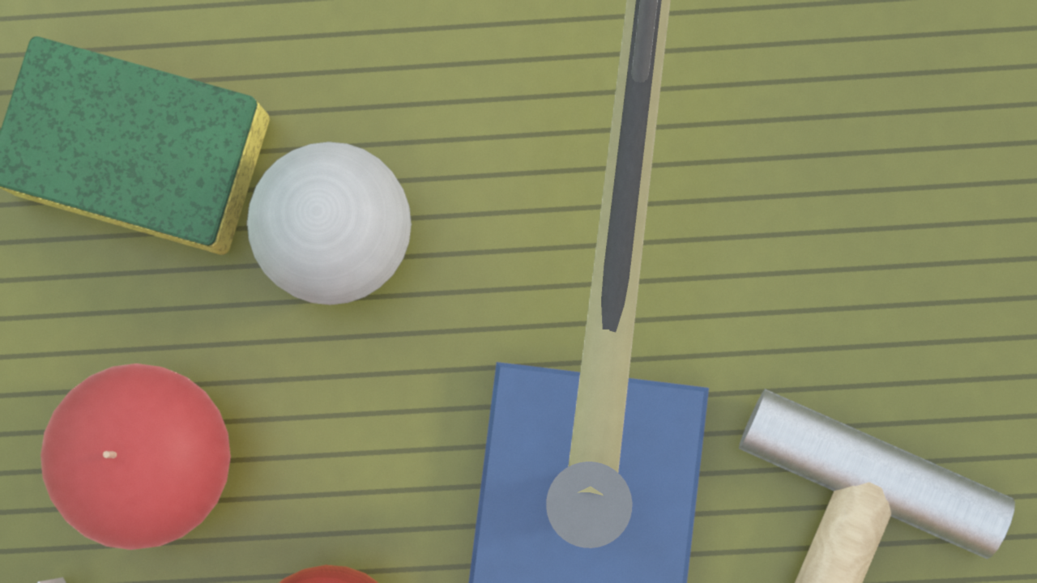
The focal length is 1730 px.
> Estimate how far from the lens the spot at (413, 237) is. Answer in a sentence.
The distance between the lens and the spot at (413, 237) is 29.3 inches.
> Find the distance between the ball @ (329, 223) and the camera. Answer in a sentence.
The distance between the lens and the ball @ (329, 223) is 26.7 inches.
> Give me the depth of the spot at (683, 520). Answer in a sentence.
The spot at (683, 520) lies at roughly 28.0 inches from the camera.
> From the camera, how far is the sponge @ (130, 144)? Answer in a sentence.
From the viewpoint of this photo, the sponge @ (130, 144) is 28.3 inches away.
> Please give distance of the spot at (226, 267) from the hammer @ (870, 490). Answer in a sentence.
As the crow flies, the spot at (226, 267) to the hammer @ (870, 490) is 11.3 inches.
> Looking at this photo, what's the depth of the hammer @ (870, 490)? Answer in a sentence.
The photo places the hammer @ (870, 490) at a depth of 27.5 inches.
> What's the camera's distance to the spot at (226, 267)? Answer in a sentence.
Looking through the camera, the spot at (226, 267) is about 29.4 inches away.
